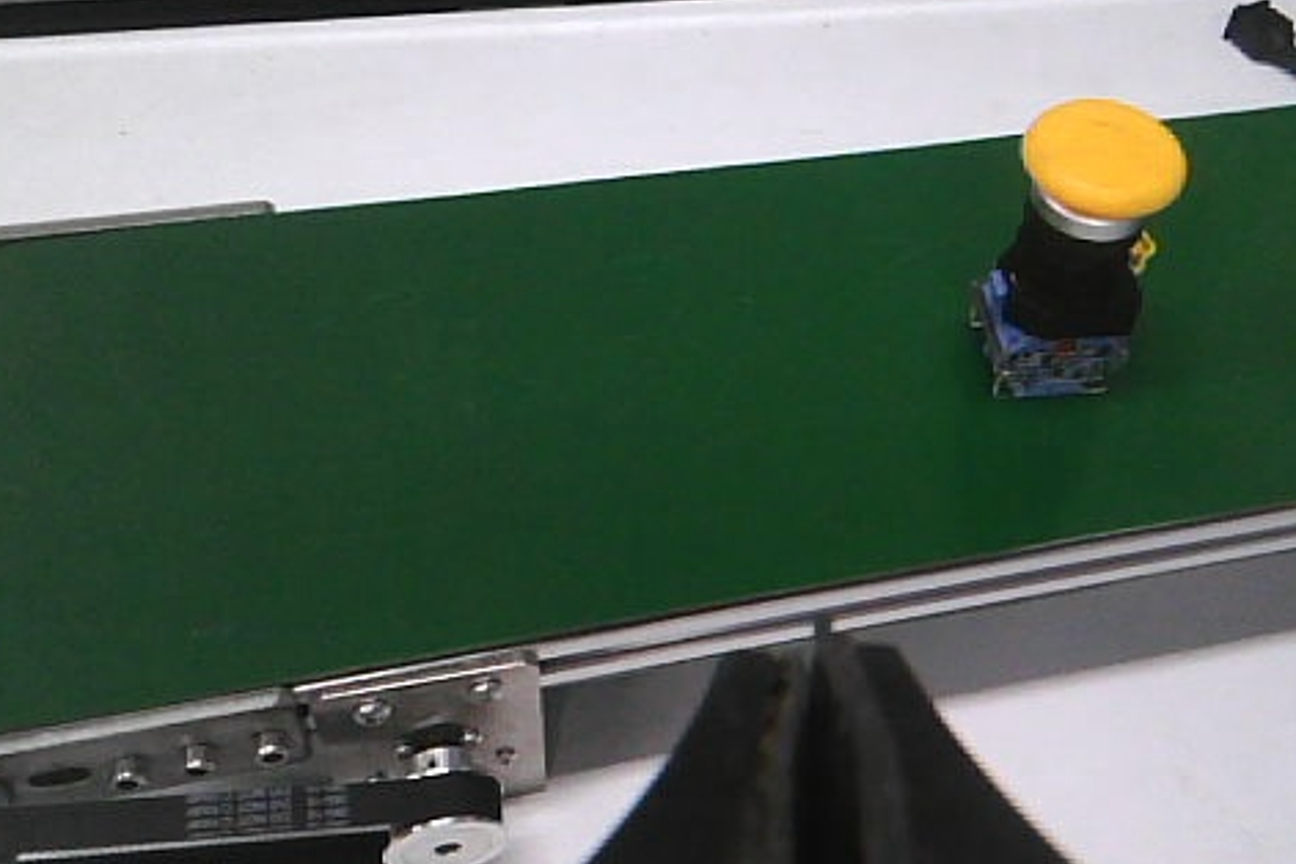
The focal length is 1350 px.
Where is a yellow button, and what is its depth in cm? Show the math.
Location: (1104, 158)
Endpoints: (1024, 159), (1184, 159)
Apparent size = 1184 - 1024 = 160 px
Physical size: about 3.6 cm
Depth = focal length * physical size / apparent size = 1350 * 3.6 / 160 = 30.4 cm
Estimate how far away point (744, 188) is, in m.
0.40
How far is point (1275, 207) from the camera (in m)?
0.41
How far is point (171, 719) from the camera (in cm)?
28.4
